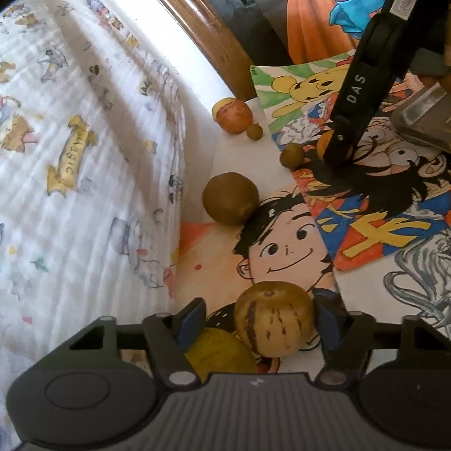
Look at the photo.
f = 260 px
Could you tell me the width of the kiwi?
[1] 57 mm
[2] 313 mm
[3] 101 mm
[4] 177 mm
[1]
Who is nearer to the camera, the printed white cloth or the kiwi?
[1] the kiwi
[2] the printed white cloth
[2]
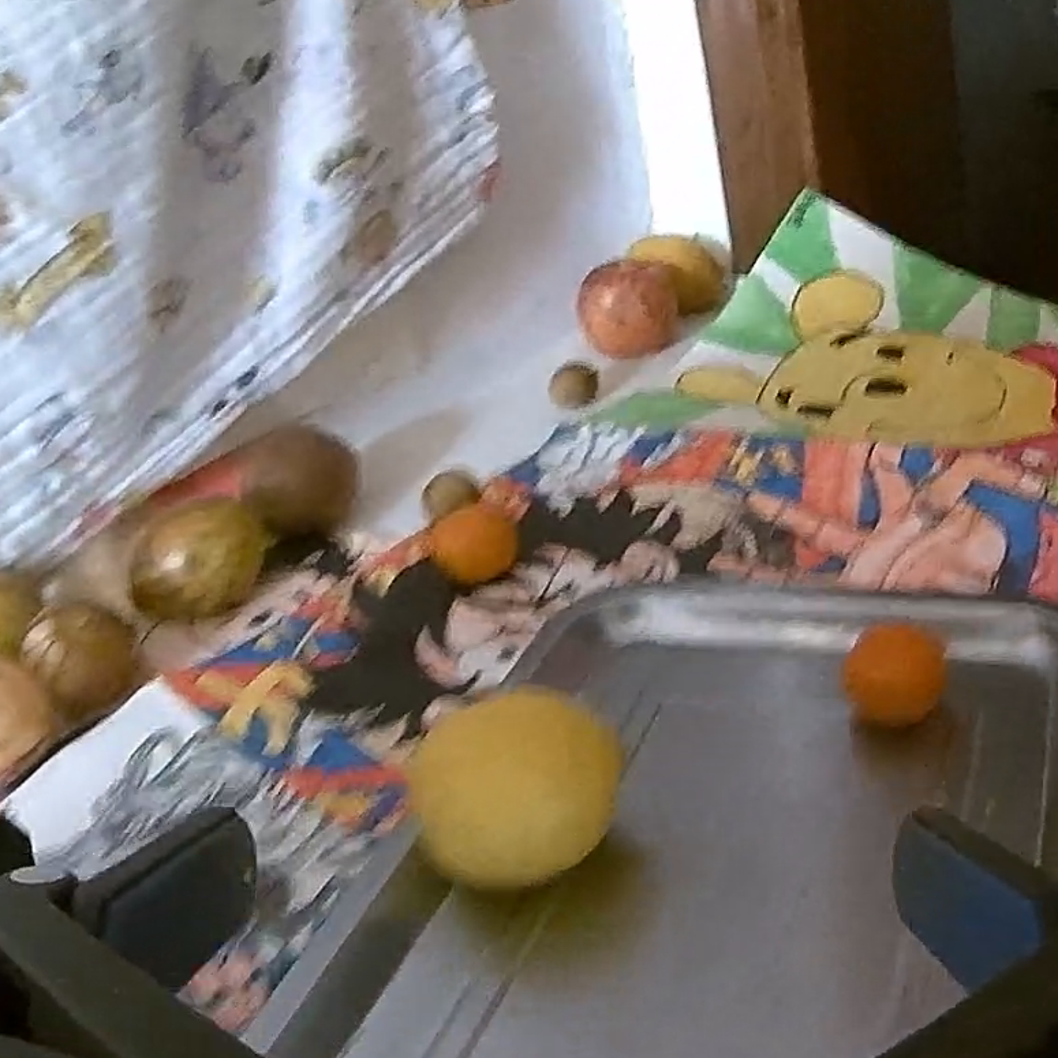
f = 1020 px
Could you tell me the width of the small orange?
[1] 34 mm
[2] 67 mm
[3] 17 mm
[1]
Who is nearer to the camera, the tray or the small orange?
[1] the small orange
[2] the tray
[2]
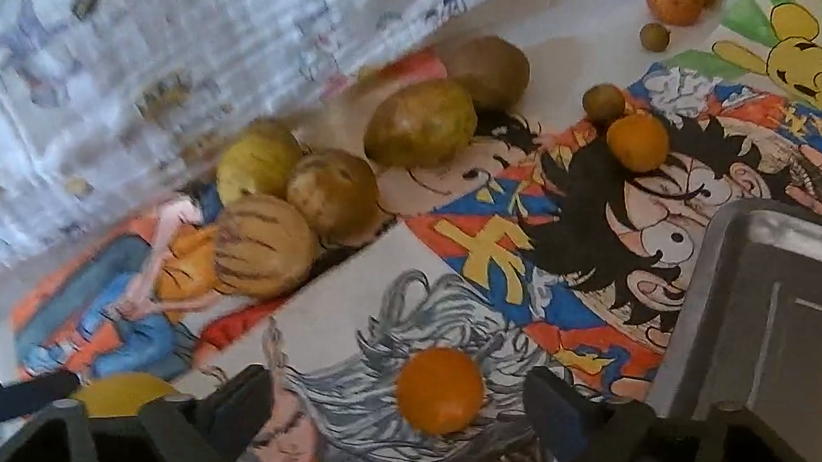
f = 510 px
Could you tell me the width of the small orange fruit?
[1] 57 mm
[2] 97 mm
[3] 34 mm
[3]
